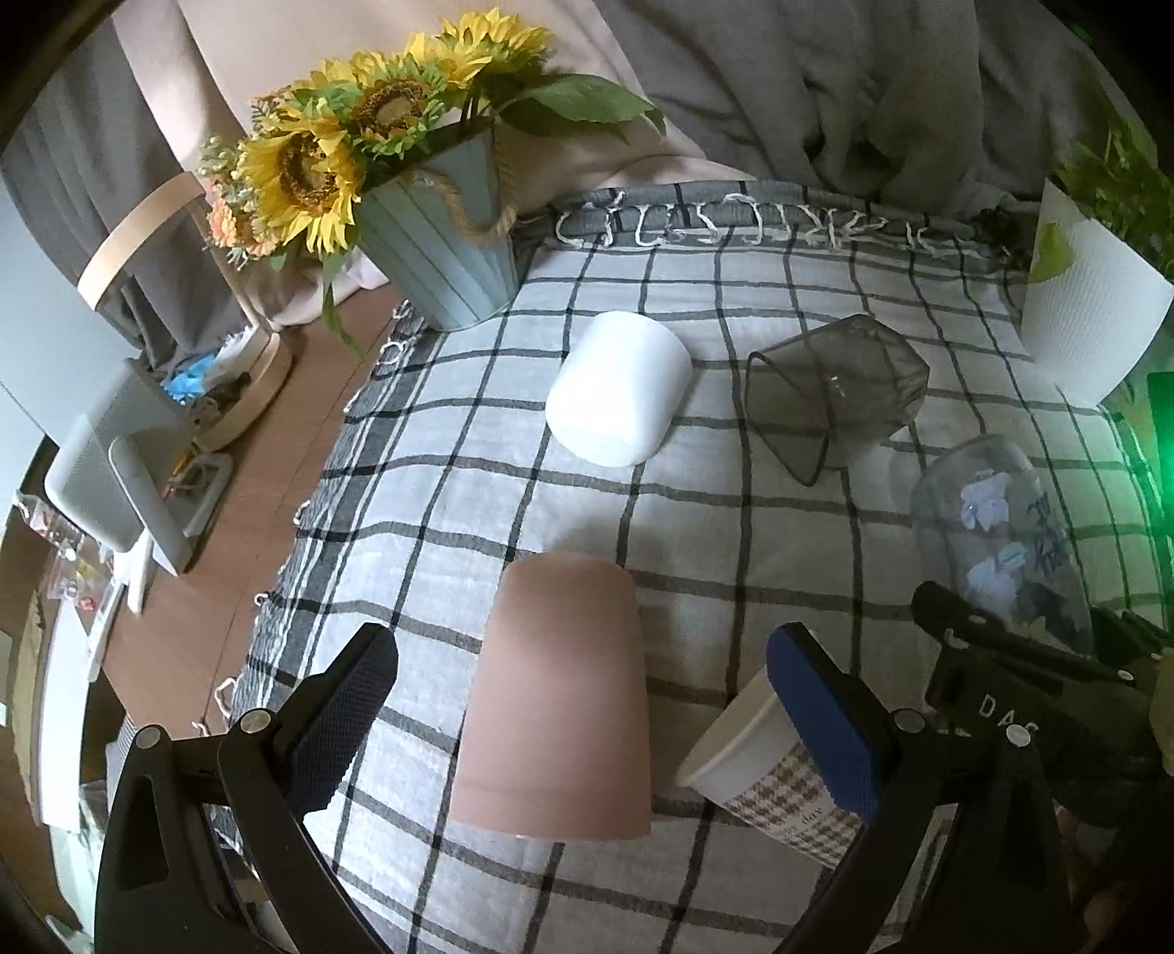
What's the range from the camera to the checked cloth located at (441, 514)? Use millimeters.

~263 millimeters.

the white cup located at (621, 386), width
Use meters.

~0.06 meters.

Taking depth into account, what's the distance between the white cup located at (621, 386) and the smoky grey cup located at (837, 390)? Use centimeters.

~11 centimeters.

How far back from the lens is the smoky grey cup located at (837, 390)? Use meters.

~0.19 meters.

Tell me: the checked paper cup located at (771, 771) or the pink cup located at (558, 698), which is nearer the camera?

The checked paper cup.

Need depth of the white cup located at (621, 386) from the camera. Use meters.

~0.21 meters.

